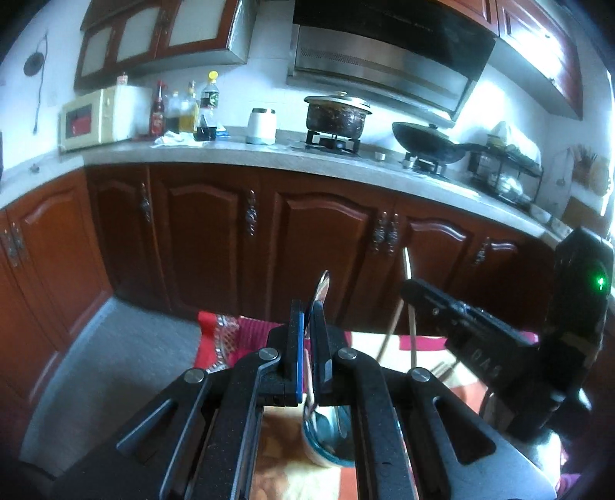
### Any idea how far point column 394, row 127 is from point column 196, row 280? Measure in millimeters.
987

### I want the depth gap: how far behind point column 357, row 113 is point column 394, row 127? Measure in millimeters.
109

### point column 436, row 291 or point column 369, row 268 nearer to camera
point column 436, row 291

### What's the camera depth reading for point column 196, row 280? Measure in millimeters.
849

### What depth does the camera see point column 183, row 253 at? Measure in millimeters.
789

### Could you estimate how far point column 218, row 267 is from the camera? Measure in millimeters.
810

### How far is point column 218, row 267 from point column 436, row 291? Measure in millimeters.
773

